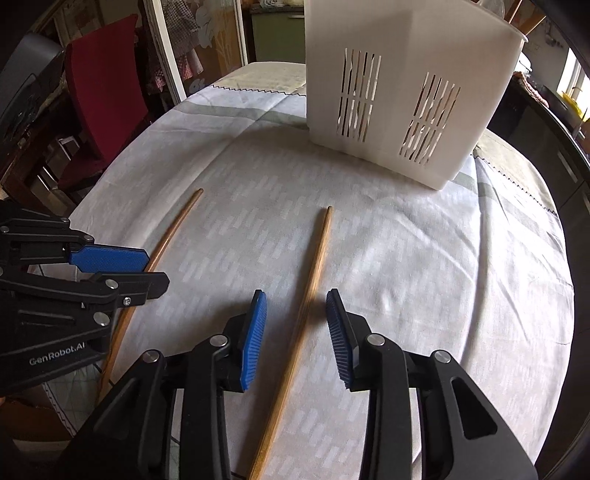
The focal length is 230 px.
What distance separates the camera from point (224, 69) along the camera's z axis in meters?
0.862

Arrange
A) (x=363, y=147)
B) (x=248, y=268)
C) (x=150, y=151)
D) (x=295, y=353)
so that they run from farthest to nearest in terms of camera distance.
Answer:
(x=150, y=151), (x=363, y=147), (x=248, y=268), (x=295, y=353)

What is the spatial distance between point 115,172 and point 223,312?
8.52 inches

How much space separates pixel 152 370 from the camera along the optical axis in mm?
57

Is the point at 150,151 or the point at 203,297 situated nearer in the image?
the point at 203,297

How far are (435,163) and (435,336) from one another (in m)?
0.126

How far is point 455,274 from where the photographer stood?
13.1 centimetres

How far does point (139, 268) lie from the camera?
0.439ft

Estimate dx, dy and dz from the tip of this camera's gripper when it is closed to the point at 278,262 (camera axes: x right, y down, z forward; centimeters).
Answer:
(-1.0, -2.5, 1.1)

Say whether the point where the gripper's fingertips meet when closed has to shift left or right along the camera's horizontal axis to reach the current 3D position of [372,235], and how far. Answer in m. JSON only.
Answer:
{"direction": "right", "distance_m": 0.052}

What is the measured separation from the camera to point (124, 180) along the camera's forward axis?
0.186 metres

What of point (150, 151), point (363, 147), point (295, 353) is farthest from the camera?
point (150, 151)

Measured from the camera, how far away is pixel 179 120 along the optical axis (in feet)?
0.755

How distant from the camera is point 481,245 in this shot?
0.140m

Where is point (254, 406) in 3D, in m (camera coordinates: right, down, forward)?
(-0.021, 0.089, 0.100)

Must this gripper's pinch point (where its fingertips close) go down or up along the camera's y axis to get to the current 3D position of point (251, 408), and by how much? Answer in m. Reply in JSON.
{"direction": "down", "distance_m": 0.054}

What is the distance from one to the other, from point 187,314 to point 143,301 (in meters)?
0.029

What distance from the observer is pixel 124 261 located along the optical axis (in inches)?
4.73

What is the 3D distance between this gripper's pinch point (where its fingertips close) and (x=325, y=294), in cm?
1.9

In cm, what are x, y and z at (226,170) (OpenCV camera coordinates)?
(-5.6, -6.1, 17.9)

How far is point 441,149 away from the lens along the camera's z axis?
0.130 meters

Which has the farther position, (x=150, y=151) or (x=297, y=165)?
(x=150, y=151)

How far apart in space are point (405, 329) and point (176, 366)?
0.121 meters

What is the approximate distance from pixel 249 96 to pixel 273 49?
1396 millimetres

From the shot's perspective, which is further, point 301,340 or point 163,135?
point 163,135

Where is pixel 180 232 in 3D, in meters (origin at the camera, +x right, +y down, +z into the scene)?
(-0.082, -0.008, 0.153)

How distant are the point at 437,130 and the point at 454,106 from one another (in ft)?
0.080
